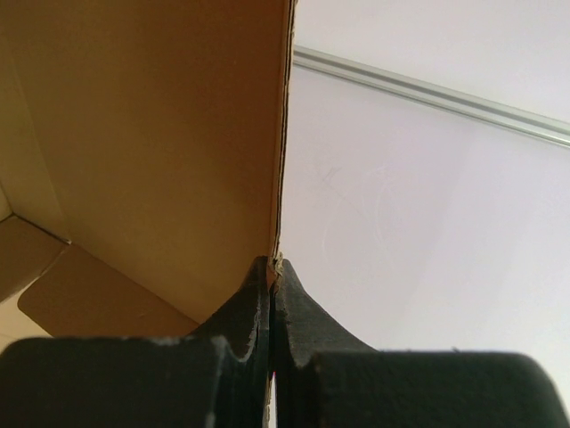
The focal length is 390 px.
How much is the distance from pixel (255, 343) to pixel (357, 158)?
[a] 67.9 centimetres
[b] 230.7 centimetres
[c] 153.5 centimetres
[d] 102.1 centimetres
a

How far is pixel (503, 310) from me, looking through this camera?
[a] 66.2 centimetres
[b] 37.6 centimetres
a

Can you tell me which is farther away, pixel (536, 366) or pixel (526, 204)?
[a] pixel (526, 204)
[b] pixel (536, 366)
a

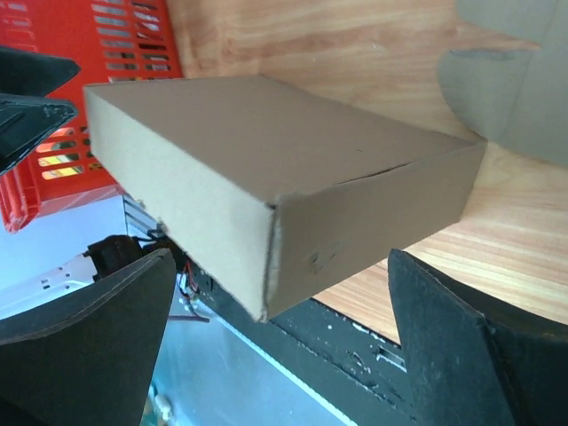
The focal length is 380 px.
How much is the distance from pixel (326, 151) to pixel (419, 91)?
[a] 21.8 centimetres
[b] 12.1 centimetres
b

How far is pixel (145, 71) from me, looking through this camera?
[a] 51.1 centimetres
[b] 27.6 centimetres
a

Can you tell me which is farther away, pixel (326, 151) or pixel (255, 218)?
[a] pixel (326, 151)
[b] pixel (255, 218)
a

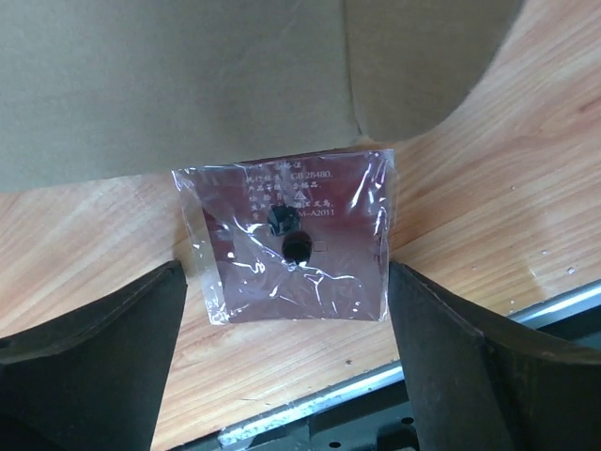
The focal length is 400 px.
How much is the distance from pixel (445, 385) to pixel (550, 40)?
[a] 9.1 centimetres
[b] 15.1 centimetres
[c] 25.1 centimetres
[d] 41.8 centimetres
a

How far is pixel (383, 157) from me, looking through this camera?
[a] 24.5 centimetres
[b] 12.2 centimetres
b

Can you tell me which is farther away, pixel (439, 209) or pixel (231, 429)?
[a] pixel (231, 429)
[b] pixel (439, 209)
a

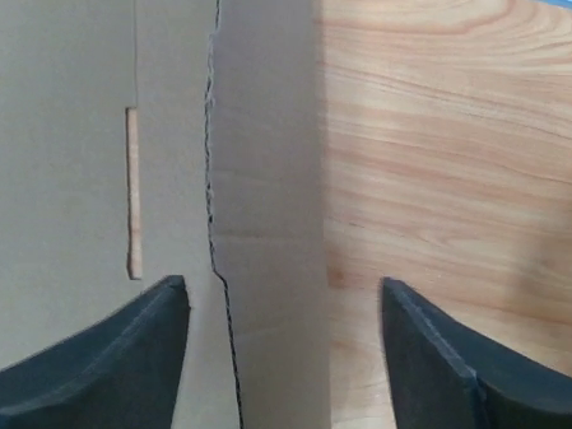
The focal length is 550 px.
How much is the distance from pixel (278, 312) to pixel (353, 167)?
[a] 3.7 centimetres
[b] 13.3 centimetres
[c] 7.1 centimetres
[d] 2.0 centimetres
c

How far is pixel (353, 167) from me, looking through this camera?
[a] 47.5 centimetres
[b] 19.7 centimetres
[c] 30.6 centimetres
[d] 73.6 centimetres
b

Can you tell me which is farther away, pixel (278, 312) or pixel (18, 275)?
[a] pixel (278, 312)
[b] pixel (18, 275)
b

